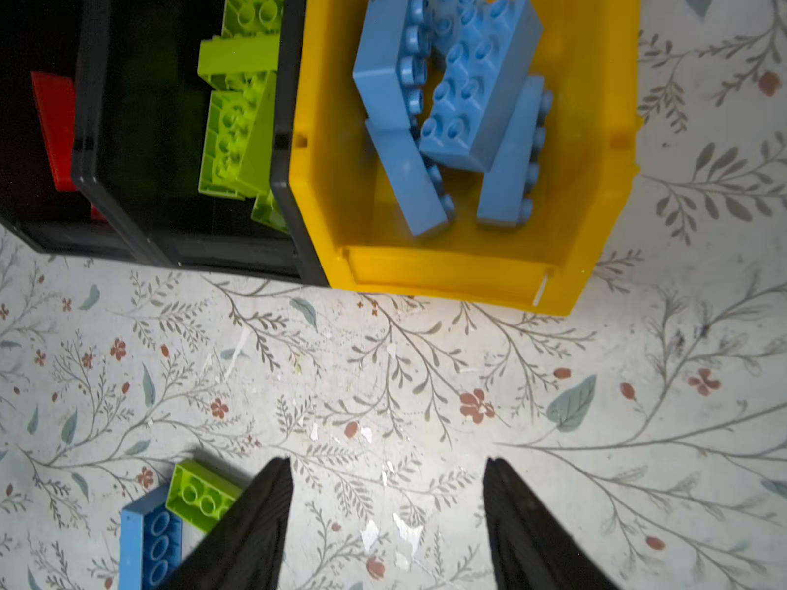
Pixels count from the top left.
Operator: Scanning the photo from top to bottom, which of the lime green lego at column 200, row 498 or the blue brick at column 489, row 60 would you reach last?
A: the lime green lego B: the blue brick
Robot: A
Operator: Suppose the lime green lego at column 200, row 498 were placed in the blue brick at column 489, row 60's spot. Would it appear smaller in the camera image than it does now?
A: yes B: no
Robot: B
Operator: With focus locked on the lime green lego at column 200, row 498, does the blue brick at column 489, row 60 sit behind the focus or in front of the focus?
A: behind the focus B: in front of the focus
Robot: B
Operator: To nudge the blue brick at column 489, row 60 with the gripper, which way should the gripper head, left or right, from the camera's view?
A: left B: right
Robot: B
